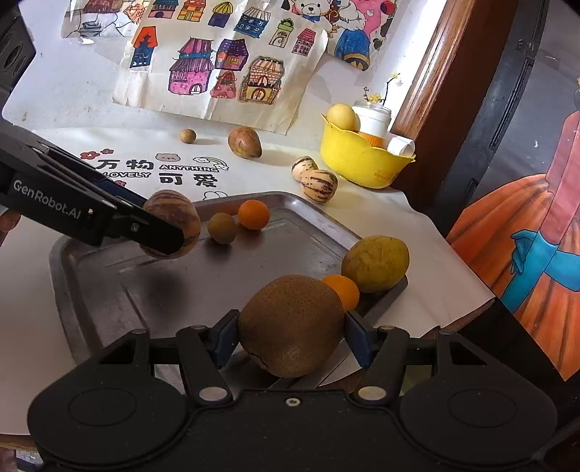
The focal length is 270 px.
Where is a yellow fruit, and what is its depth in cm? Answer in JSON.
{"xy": [377, 261], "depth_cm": 23.0}
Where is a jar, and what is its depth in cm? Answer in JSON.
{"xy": [373, 115], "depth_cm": 45.2}
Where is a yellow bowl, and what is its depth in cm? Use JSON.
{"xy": [347, 153], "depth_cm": 46.8}
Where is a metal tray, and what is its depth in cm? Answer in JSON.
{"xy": [111, 291], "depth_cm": 16.5}
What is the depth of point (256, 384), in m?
0.149
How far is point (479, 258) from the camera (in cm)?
61.4
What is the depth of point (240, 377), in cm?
15.1
